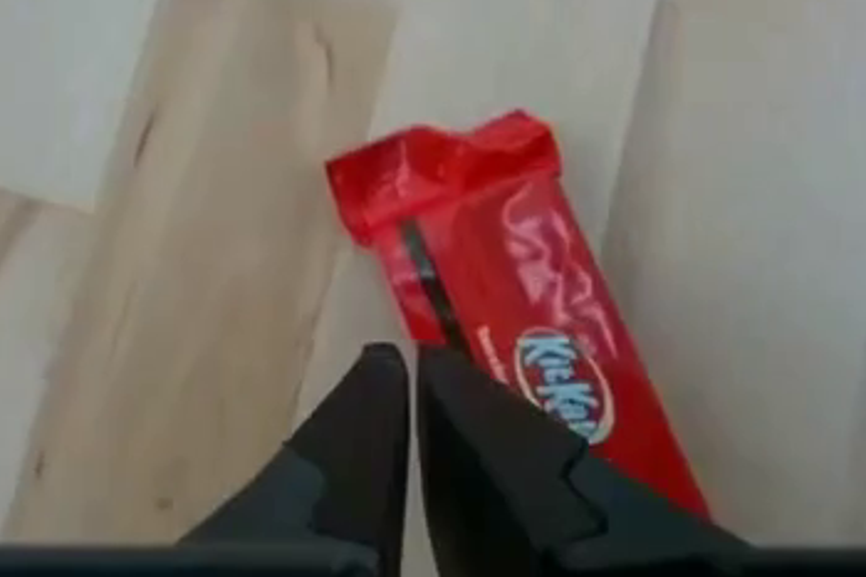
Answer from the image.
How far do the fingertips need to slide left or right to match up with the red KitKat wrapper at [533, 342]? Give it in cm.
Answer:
Something like 2.0 cm right.
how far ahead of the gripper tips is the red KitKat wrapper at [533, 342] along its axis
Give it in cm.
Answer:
Approx. 1.4 cm.
